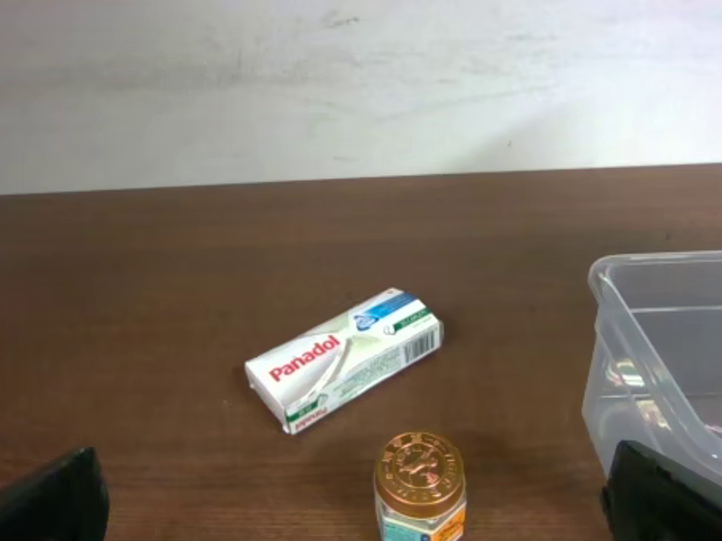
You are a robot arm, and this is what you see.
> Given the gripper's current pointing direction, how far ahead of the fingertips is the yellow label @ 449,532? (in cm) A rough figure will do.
9 centimetres
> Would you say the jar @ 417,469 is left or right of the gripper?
Right
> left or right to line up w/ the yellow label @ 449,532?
Right
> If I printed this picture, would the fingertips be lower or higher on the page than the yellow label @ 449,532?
Higher
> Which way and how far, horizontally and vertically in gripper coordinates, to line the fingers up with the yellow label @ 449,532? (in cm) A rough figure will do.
Right 4 centimetres and down 13 centimetres
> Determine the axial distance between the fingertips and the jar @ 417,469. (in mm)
96 millimetres
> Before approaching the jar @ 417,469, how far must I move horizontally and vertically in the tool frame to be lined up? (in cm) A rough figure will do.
Right 2 centimetres and down 10 centimetres
